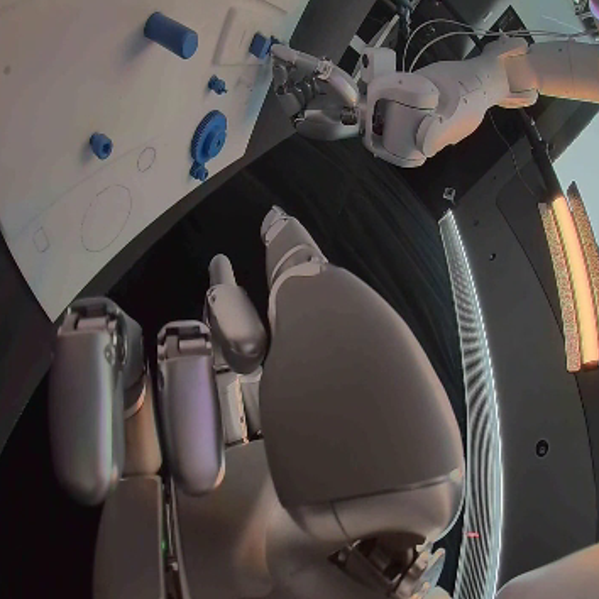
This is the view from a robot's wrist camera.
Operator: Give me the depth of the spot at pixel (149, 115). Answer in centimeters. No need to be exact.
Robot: 15 cm
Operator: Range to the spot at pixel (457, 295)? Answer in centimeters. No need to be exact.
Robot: 216 cm
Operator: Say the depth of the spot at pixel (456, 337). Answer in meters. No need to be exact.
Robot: 1.77 m
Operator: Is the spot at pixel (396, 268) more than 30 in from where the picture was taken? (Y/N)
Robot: Y
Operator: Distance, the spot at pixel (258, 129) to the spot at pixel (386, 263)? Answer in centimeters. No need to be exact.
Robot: 115 cm
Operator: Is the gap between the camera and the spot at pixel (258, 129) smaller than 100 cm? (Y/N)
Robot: Y
